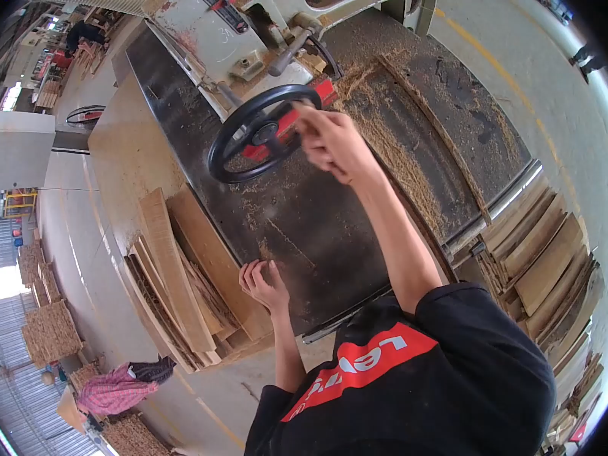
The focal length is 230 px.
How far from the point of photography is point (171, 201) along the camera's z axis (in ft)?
2.30

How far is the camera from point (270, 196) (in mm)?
596

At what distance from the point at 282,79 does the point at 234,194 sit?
0.34 metres

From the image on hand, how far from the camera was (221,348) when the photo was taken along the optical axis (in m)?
0.63

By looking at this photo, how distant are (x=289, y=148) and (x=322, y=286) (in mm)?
341

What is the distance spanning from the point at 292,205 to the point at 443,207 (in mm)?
376

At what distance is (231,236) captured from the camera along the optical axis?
0.63m

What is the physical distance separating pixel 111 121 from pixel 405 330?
1391mm

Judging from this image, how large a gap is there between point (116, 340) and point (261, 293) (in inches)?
123.90

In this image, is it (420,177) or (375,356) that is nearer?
(375,356)

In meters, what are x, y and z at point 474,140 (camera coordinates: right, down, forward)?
(0.437, -0.226, 0.447)

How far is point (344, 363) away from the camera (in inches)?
10.58

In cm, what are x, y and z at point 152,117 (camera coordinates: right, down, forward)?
(-58.5, -44.6, 70.3)

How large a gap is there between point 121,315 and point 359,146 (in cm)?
318.4

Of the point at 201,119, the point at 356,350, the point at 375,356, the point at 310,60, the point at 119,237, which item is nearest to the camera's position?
the point at 375,356

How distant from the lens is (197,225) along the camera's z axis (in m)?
0.66

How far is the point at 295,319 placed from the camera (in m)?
0.61

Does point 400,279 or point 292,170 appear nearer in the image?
point 400,279

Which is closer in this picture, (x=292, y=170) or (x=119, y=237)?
(x=292, y=170)

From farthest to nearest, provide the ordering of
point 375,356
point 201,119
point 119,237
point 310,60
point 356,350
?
point 119,237, point 201,119, point 310,60, point 356,350, point 375,356

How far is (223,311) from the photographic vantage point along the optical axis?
0.63 metres

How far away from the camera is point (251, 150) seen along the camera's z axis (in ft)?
1.62

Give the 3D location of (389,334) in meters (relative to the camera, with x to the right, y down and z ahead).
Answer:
(0.124, 0.148, 0.291)
